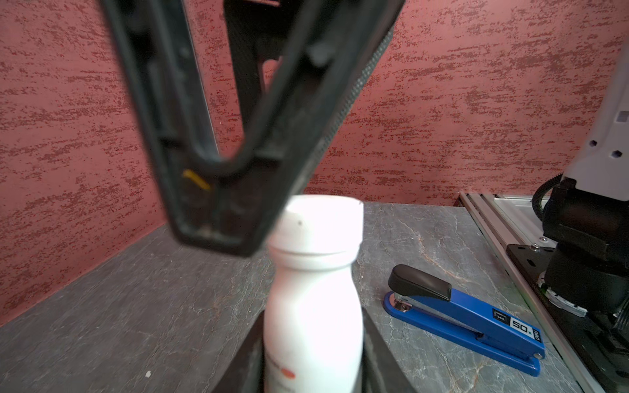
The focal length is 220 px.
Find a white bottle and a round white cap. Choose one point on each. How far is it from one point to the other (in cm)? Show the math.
White bottle: at (313, 315), depth: about 6.3 cm
Round white cap: at (319, 223), depth: about 6.0 cm
Difference in the image plane: about 2.5 cm
Depth difference = 6.3 - 6.0 = 0.3 cm
Straight-line distance = sqrt(difference in the image plane^2 + depth difference^2) = sqrt(2.5^2 + 0.3^2) = 2.5 cm
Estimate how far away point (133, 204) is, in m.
0.514
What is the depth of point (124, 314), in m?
0.324
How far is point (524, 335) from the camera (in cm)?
21.5
